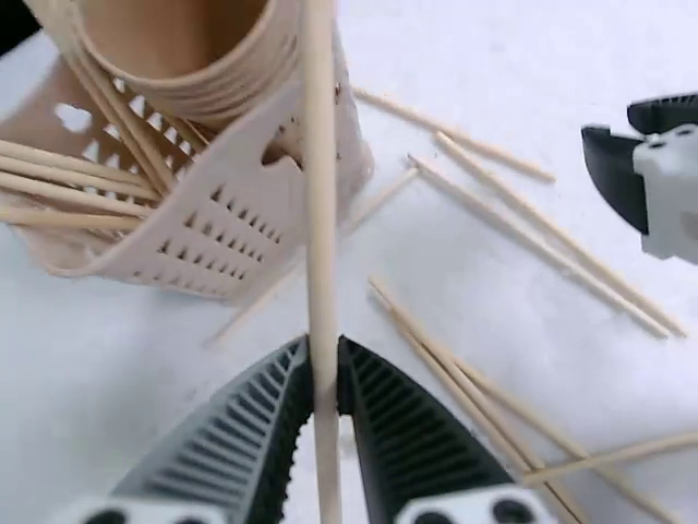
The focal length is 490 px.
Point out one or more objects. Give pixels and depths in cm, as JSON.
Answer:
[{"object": "basket", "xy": [245, 218], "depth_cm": 24.2}]

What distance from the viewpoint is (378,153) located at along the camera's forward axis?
317mm

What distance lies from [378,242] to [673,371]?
0.606 ft

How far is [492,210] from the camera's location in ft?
1.000

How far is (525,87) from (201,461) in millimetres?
298

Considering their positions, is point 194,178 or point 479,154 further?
point 479,154

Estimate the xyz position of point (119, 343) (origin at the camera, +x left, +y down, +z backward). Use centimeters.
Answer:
(15.4, 5.3, -33.0)

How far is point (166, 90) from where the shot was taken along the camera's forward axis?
0.167 meters

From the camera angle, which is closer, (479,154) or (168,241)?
(168,241)

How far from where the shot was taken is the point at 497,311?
0.979ft

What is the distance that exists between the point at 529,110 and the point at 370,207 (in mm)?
115

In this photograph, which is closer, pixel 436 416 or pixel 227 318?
pixel 436 416

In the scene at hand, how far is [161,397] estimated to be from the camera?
322 millimetres

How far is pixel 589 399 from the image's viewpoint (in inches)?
11.25

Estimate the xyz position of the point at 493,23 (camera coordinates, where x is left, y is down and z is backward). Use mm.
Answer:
(-91, -153, -315)

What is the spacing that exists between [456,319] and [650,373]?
112 mm

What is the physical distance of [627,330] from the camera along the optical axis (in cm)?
28.7

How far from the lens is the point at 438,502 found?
0.241 feet
